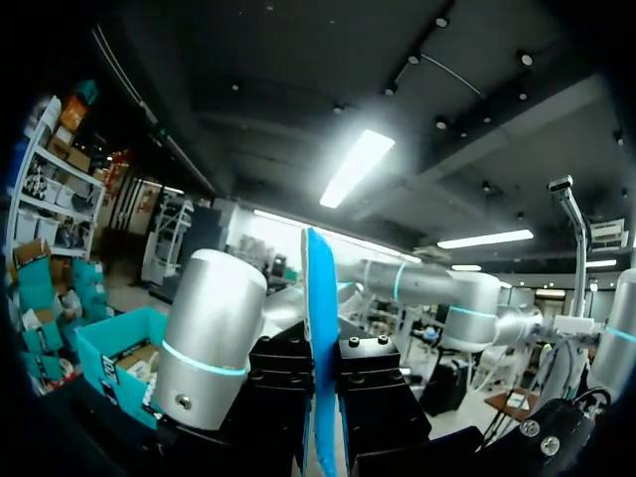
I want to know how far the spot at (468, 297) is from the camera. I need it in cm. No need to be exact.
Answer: 37 cm.
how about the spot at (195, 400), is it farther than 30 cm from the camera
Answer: nope
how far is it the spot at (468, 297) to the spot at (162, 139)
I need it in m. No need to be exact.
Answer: They're about 3.96 m apart.
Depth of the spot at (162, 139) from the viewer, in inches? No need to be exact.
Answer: Maybe 91 in.
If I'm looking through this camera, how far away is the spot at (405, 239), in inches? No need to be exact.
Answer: It's about 188 in away.
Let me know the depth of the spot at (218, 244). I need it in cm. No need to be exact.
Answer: Close to 173 cm.
